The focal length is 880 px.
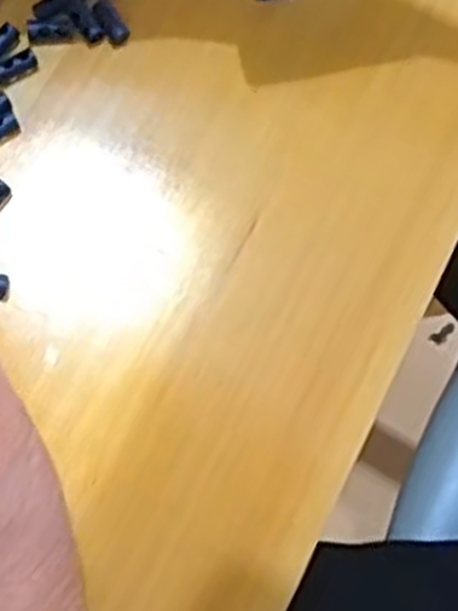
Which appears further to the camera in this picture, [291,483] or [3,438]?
[291,483]

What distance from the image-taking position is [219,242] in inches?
13.03

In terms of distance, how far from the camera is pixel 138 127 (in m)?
0.329

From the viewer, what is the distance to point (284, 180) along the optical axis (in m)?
0.333

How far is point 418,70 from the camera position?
33.9cm

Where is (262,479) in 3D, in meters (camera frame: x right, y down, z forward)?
(0.010, 0.058, 0.320)

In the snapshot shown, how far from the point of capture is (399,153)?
333 mm

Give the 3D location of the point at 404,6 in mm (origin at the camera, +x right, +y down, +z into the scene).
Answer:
(71, -120, 352)

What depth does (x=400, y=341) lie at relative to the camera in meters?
0.335

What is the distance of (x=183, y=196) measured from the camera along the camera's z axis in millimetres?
329

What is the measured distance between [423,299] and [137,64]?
137 millimetres

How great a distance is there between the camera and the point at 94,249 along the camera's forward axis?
32.3 centimetres

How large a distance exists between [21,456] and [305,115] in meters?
0.167

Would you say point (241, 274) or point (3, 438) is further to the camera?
point (241, 274)

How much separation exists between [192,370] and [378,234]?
0.085 metres

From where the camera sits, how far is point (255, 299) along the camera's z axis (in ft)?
1.090

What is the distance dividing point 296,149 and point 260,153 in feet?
0.045

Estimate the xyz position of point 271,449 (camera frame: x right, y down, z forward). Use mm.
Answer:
(14, 48, 323)

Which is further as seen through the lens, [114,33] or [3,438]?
[114,33]

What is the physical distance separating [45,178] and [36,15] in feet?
0.219

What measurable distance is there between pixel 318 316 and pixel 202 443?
0.062 meters
